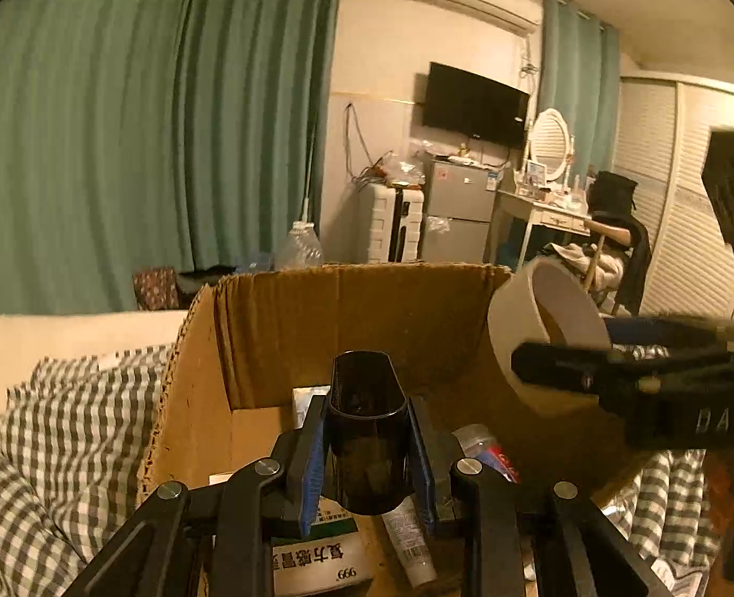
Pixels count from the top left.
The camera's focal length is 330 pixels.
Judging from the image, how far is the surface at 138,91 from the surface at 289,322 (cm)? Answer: 162
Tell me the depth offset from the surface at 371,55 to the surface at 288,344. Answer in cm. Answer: -127
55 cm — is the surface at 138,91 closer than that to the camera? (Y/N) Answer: N.
